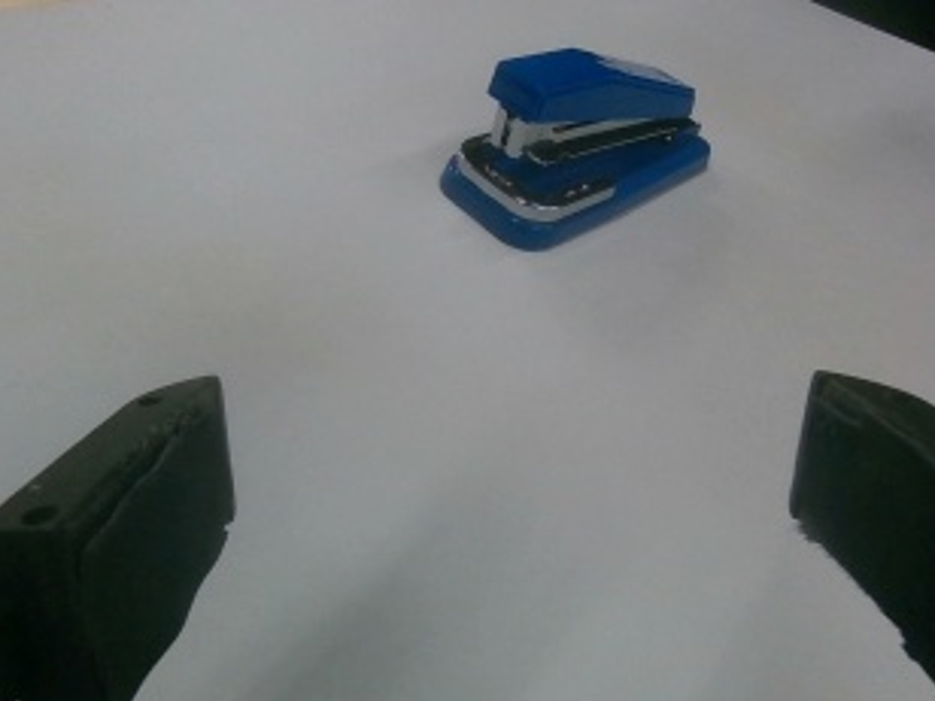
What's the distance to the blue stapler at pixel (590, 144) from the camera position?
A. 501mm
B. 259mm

B

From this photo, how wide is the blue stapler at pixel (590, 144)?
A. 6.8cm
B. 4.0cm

A

